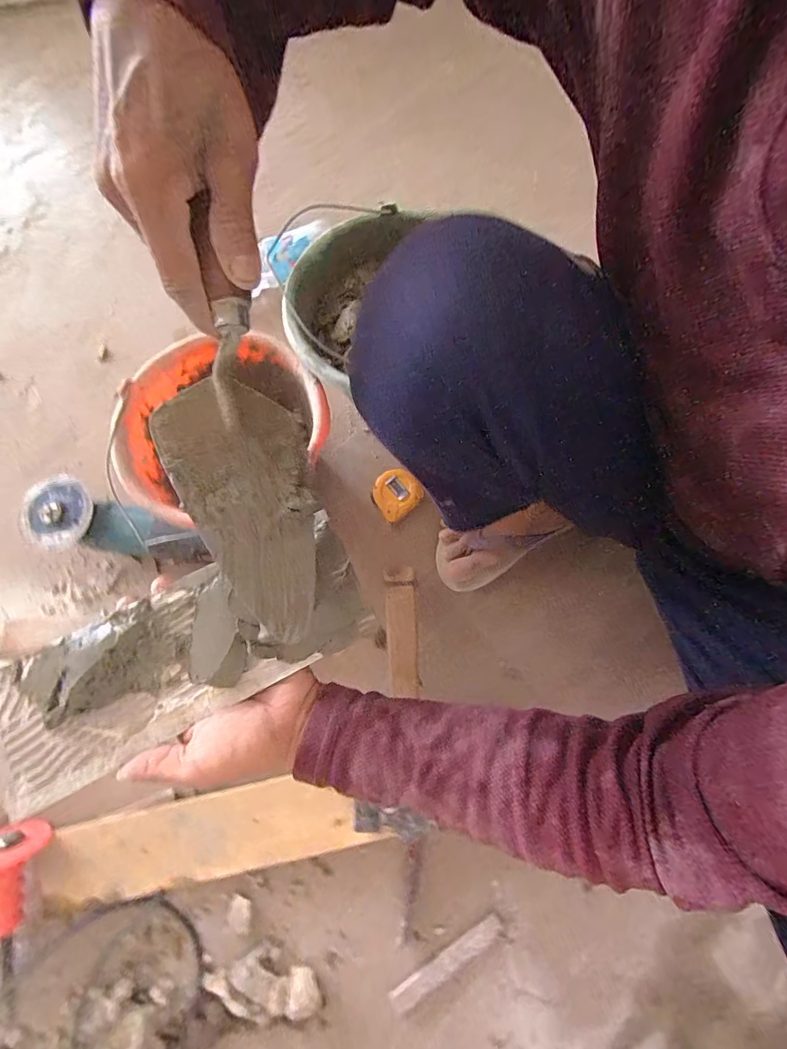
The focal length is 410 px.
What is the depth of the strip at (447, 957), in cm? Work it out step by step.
Opposite edges: (392, 1008), (502, 920)
Real size ≈ 16.0 cm
Size in pixels = √((502 - 392)² + (1008 - 920)²) = 141 px
Distance = focal length × real size / size in pixels = 410 × 16.0 / 141 = 46.5 cm
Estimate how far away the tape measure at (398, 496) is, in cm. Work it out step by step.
Opposite edges: (378, 511), (414, 477)
Real size ≈ 7.2 cm
Size in pixels = √((414 - 378)² + (511 - 477)²) = 50 px
Distance = focal length × real size / size in pixels = 410 × 7.2 / 50 = 59.0 cm
